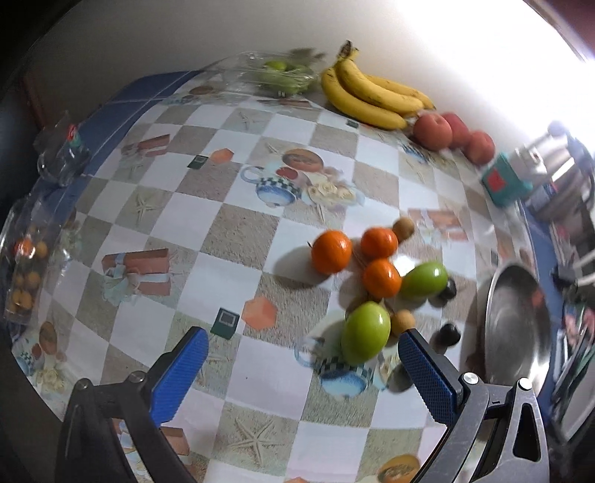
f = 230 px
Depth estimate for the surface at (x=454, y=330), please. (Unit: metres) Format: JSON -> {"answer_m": 0.191}
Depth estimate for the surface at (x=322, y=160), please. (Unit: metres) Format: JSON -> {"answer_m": 0.277}
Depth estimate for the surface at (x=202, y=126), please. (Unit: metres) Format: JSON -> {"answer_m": 0.280}
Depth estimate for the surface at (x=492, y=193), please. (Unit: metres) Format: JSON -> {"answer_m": 0.317}
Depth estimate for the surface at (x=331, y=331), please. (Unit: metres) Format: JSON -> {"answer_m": 0.198}
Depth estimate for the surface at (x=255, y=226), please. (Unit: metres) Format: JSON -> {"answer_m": 0.229}
